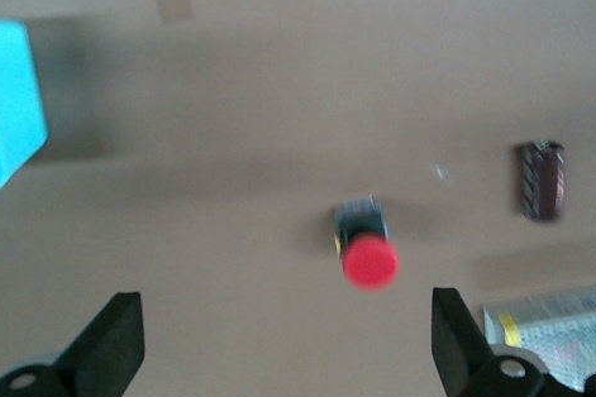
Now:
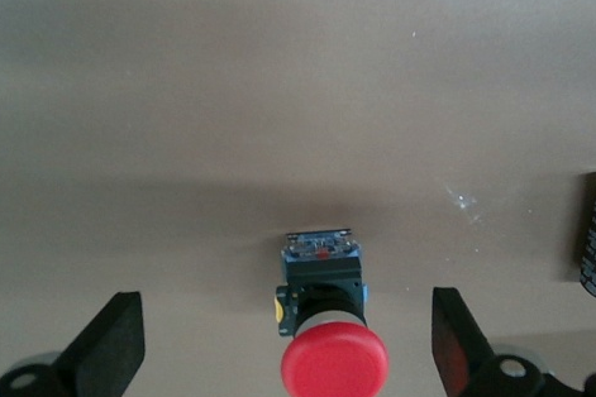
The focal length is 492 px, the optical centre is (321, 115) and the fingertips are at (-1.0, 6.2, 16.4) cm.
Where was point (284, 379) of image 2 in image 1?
[344, 272]
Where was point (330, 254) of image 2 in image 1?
[363, 213]
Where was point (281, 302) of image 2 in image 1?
[338, 238]
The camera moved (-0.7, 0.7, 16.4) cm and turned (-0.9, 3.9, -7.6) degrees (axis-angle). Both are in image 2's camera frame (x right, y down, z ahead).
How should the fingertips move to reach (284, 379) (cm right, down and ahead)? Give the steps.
In image 1: (344, 272)
Lens distortion: small
Corrected for the turn = (344, 272) rotated by (0.9, -3.9, 7.6) degrees = (290, 263)
Parallax in y = 263 − 379 = -116 px
Pixels from centre = 263 − 115 = 148 px
Depth = (focal length × move down − pixels from centre × move ahead) ÷ parallax = (492 × 0.7 − 148 × 16.4) ÷ (-116) = (344.4 − 2427.2) ÷ (-116) = -2082.8 ÷ (-116) = 18.0 cm
Right of the camera = (x − centre x) × depth ÷ focal length = (284 − 321) × 18.0 ÷ 492 = -1.4 cm
Down from the camera = (y − centre y) × depth ÷ focal length = (379 − 115) × 18.0 ÷ 492 = 9.7 cm
Offset = (right, down, depth) − fingertips = (-1.4, 9.7, 18.0) − (-1.0, 6.2, 16.4) = (-0.4, 3.5, 1.6) cm
Is that point where the fingertips would close? no
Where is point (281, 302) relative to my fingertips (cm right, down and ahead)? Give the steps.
In image 1: (338, 238)
Lens distortion: small
Corrected for the turn = (338, 238) rotated by (0.9, -3.9, 7.6) degrees = (289, 229)
Parallax in y = 229 − 302 = -73 px
Pixels from centre = 229 − 115 = 114 px
Depth = (focal length × move down − pixels from centre × move ahead) ÷ parallax = (492 × 0.7 − 114 × 16.4) ÷ (-73) = (344.4 − 1869.6) ÷ (-73) = -1525.2 ÷ (-73) = 20.9 cm
Right of the camera = (x − centre x) × depth ÷ focal length = (281 − 321) × 20.9 ÷ 492 = -1.7 cm
Down from the camera = (y − centre y) × depth ÷ focal length = (302 − 115) × 20.9 ÷ 492 = 7.9 cm
Offset = (right, down, depth) − fingertips = (-1.7, 7.9, 20.9) − (-1.0, 6.2, 16.4) = (-0.7, 1.7, 4.5) cm
Is that point where the fingertips would close? no
